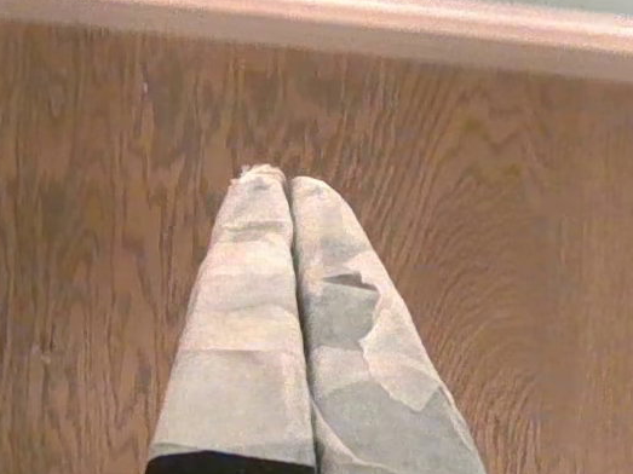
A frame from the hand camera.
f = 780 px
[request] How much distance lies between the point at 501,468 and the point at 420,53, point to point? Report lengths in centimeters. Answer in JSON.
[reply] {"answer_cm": 35.6}
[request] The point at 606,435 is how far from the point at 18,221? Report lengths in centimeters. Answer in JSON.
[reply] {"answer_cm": 52.7}
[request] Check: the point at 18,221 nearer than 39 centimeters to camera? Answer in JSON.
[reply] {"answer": false}
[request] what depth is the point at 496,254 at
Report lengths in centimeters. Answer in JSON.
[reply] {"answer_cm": 68.9}
